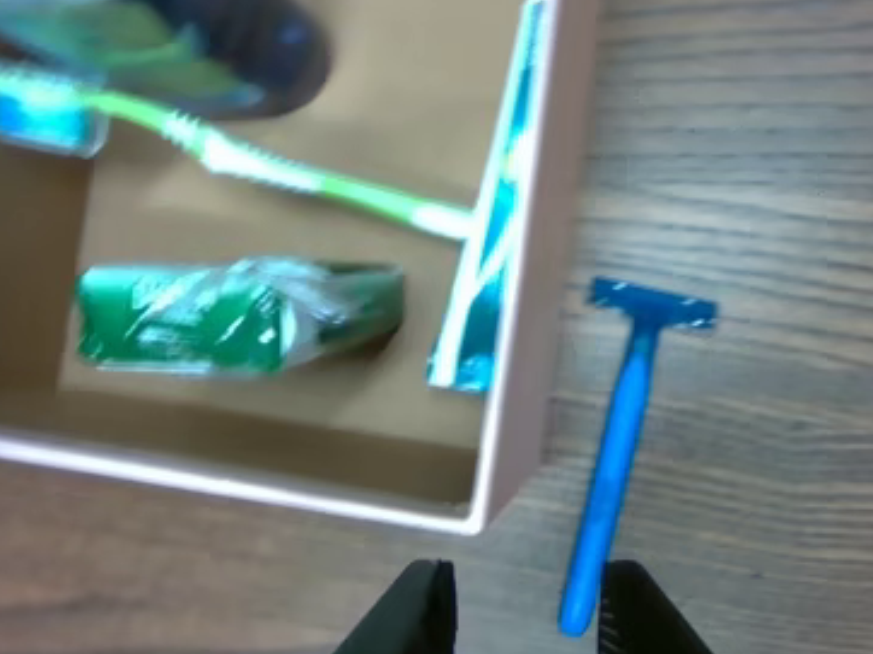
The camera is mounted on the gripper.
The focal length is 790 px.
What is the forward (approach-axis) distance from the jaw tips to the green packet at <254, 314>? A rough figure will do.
10cm
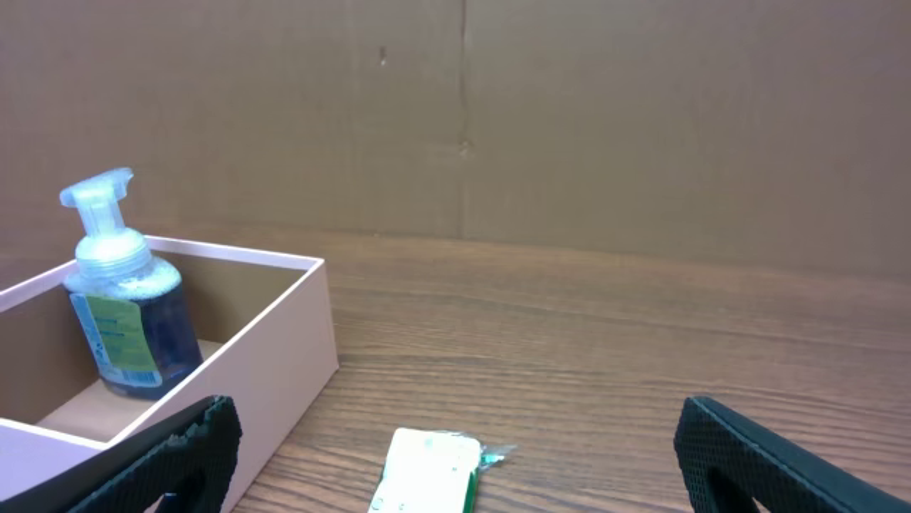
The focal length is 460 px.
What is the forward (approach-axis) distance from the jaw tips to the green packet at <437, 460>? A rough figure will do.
13cm
